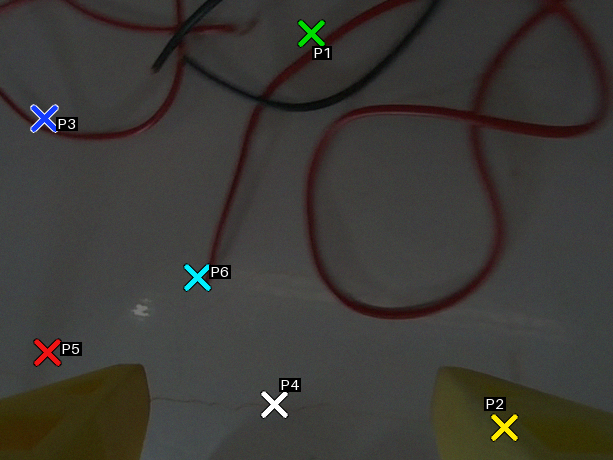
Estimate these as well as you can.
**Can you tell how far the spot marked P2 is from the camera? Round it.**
about 0.07 m

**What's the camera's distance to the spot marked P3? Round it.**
about 0.21 m

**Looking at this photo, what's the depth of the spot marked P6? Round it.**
about 0.21 m

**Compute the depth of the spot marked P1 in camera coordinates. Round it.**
about 0.16 m

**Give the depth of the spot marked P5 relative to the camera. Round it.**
about 0.25 m

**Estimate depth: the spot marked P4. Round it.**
about 0.21 m

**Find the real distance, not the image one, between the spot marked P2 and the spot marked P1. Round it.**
about 0.14 m

